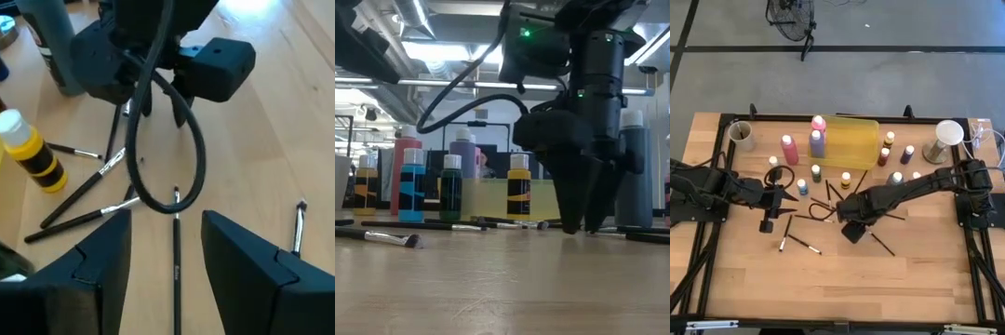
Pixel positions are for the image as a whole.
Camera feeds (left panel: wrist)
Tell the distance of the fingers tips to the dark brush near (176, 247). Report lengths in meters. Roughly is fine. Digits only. 0.17
